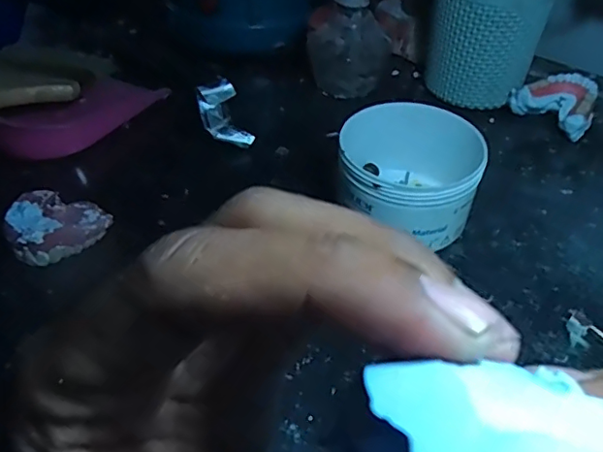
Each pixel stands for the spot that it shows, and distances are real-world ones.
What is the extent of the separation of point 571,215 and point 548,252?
1.83 inches

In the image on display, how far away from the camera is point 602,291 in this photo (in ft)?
1.16

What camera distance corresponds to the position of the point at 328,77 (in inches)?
19.77

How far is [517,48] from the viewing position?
45.3cm

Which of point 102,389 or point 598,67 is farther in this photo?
point 598,67

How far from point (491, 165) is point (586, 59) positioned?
0.698 ft

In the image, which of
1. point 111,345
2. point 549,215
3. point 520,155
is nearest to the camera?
point 111,345

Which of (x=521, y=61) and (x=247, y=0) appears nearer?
(x=521, y=61)

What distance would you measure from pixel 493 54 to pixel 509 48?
1.2 centimetres

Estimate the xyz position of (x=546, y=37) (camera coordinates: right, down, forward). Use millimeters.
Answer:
(243, -187, 559)

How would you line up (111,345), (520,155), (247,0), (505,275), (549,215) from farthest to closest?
(247,0) > (520,155) > (549,215) > (505,275) > (111,345)

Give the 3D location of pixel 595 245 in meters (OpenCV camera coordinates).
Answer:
(0.199, 0.013, 0.380)

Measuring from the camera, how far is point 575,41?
55.3 centimetres

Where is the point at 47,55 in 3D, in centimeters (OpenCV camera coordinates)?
(-22.3, -15.0, 49.6)

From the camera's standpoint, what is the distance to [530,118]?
490 mm

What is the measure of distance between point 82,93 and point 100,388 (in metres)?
0.44

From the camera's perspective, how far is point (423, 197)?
339mm

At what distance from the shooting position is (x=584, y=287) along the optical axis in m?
0.35

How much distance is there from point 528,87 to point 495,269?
20.1cm

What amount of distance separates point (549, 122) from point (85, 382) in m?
0.48

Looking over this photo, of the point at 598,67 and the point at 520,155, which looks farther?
the point at 598,67

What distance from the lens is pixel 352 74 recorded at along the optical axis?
0.50 meters

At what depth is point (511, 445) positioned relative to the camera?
5.9 centimetres
